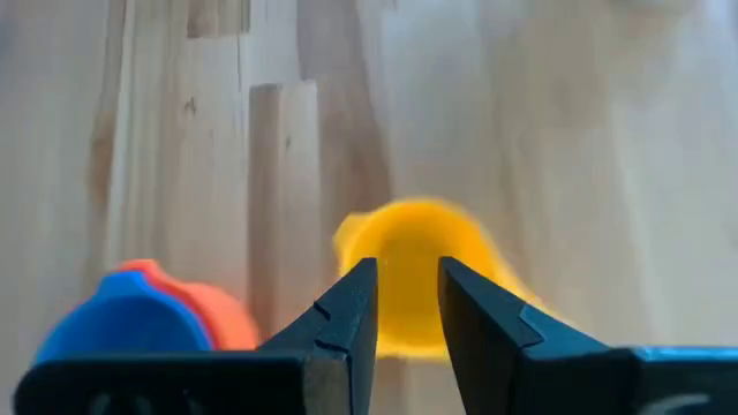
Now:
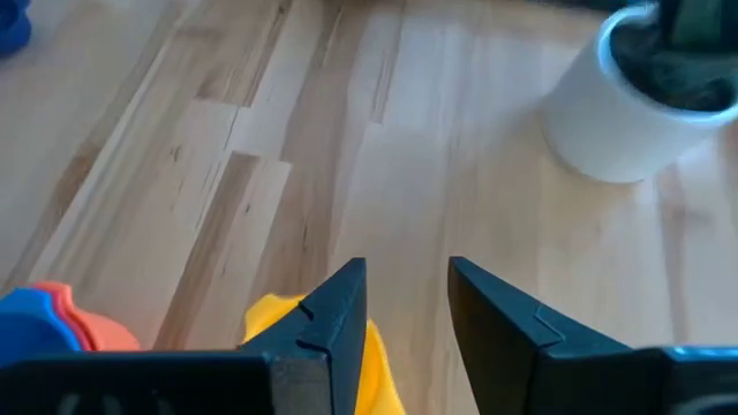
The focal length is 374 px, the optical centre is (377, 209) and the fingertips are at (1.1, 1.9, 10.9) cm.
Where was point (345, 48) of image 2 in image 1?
out of view
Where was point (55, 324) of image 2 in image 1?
[159, 298]
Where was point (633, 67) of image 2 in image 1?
out of view
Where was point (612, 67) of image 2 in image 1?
out of view
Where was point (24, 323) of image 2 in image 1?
[130, 301]
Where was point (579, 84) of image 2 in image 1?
out of view
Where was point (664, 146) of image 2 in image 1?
out of view
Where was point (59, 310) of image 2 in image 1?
[156, 285]
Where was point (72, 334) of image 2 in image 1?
[178, 305]
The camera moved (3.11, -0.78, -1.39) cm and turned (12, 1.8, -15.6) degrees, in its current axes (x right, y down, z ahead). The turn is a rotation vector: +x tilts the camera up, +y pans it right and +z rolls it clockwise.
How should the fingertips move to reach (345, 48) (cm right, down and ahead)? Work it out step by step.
In image 1: out of view, so can't triangulate
Depth by eye ≈ 31.4 cm
Right of the camera = (x − centre x) × depth / focal length = (345 − 377) × 31.4 / 374 = -2.7 cm
Down from the camera = (y − centre y) × depth / focal length = (48 − 209) × 31.4 / 374 = -13.5 cm
From the fingertips = (right, down, depth) − fingertips = (-2.7, -13.5, 31.4) − (1.1, 1.9, 10.9) = (-3.8, -15.4, 20.5) cm
Between the fingers? no
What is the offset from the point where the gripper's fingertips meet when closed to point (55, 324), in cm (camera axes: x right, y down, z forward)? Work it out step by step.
In image 1: (159, 298)
Lens distortion: small
Corrected for the turn = (159, 298) rotated by (-12, -1.8, 15.6) degrees = (101, 317)
Shift in x = 101 − 55 = 46 px
Pixels from centre = 101 − 377 = -276 px
Depth = (focal length × move right − pixels from centre × move ahead) / shift = (374 × 3.11 − (-276) × (-1.39)) / 46 = (1163.14 − 383.64) / 46 = 779.5 / 46 = 16.9 cm
Right of the camera ≈ -14.8 cm
Down from the camera ≈ 5.3 cm
From the fingertips = (right, down, depth) − fingertips = (-14.8, 5.3, 16.9) − (1.1, 1.9, 10.9) = (-15.9, 3.4, 6.0) cm
Between the fingers? no
